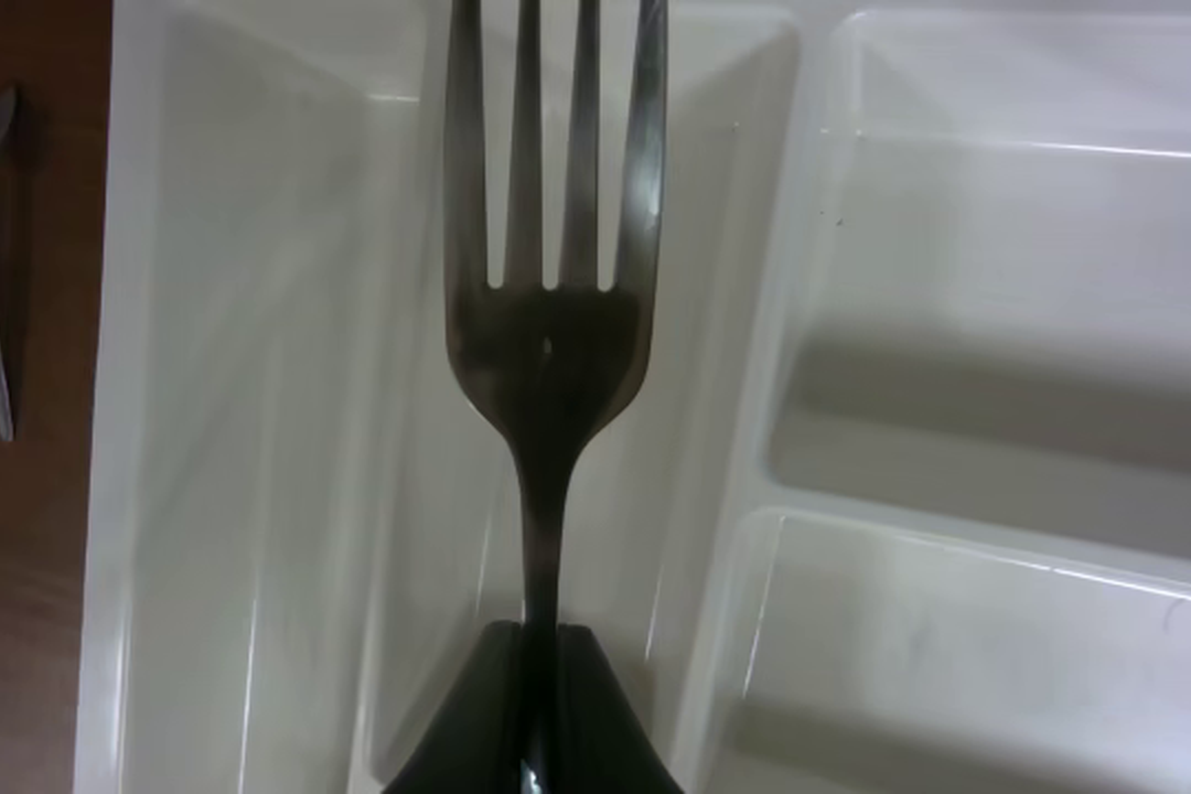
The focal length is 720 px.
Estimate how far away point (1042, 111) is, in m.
0.171
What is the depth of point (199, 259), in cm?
21.2
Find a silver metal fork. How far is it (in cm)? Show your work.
Pixel: (550, 345)
Opposite edges: (448, 348), (647, 352)
Size in pixels = sqrt((647 - 448)^2 + (352 - 348)^2) = 199 px
Actual size: about 2.4 cm
Distance from the camera = focal length * actual size / size in pixels = 720 * 2.4 / 199 = 8.7 cm
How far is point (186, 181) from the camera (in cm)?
20.4
